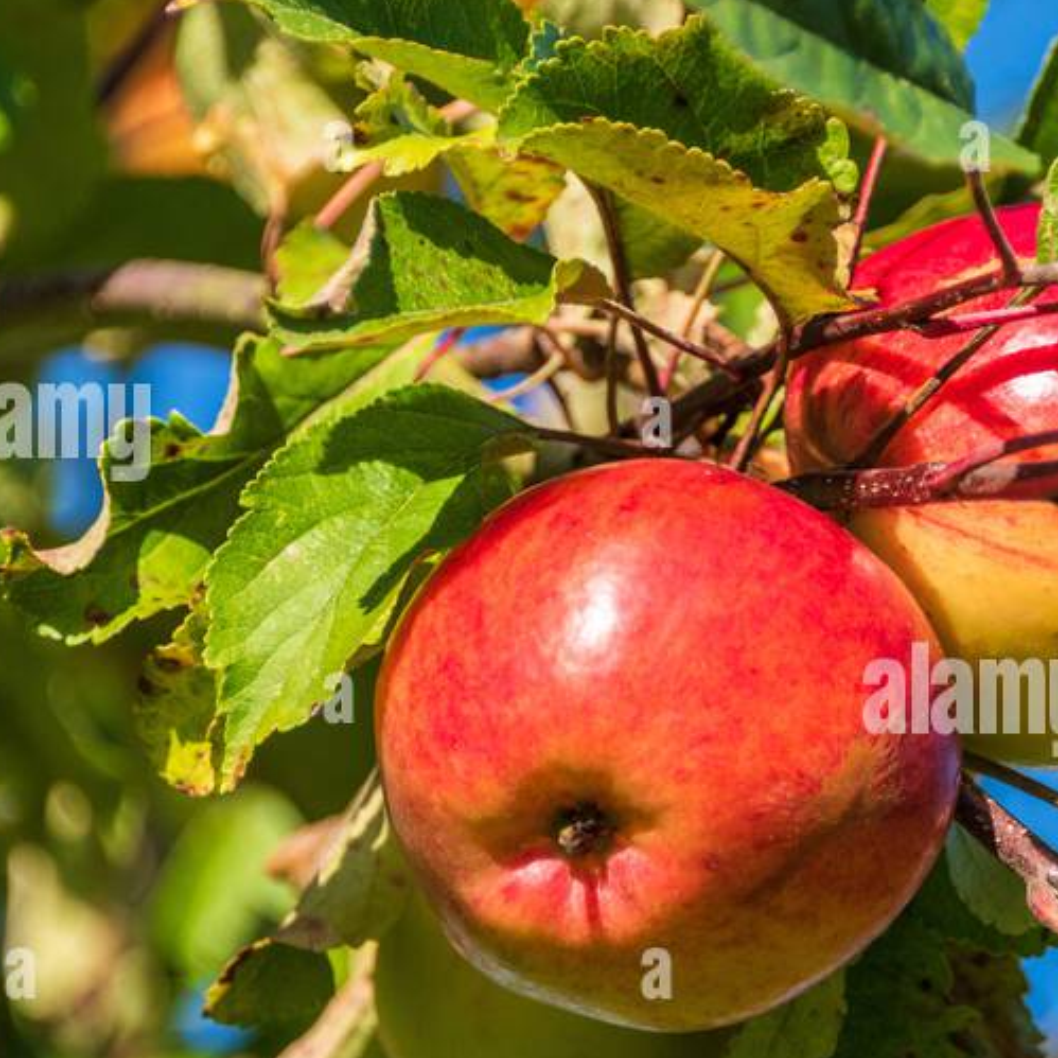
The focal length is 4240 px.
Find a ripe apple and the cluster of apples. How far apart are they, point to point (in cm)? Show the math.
Ripe apple: pixel (662, 747), depth ≈ 50.6 cm
Cluster of apples: pixel (747, 713), depth ≈ 50.4 cm
Gap across the image ≈ 1.1 cm
Depth gap = 50.6 - 50.4 = 0.2 cm
Straight-line distance = √(gap across the image² + depth gap²) = √(1.1² + 0.2²) = 1.1 cm
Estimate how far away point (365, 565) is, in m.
0.51
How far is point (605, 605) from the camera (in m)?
0.50
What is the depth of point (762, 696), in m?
0.50
